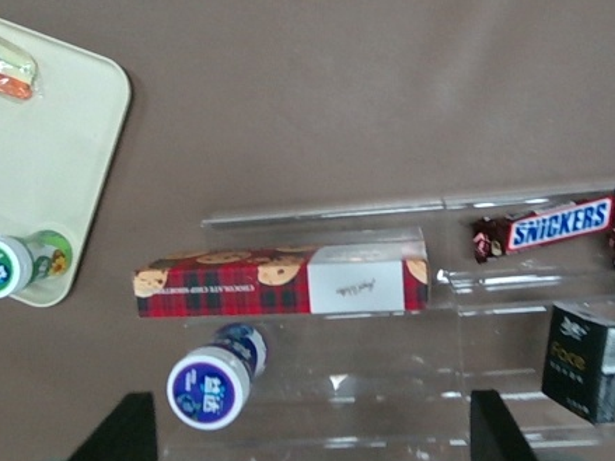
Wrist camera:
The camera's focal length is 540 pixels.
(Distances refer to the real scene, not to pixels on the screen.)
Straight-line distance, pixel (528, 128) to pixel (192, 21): 13.4 in.
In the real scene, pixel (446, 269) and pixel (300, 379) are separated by 7.2 in, point to point.
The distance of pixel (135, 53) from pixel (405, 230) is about 12.6 in.
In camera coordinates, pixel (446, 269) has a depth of 20.2 in.
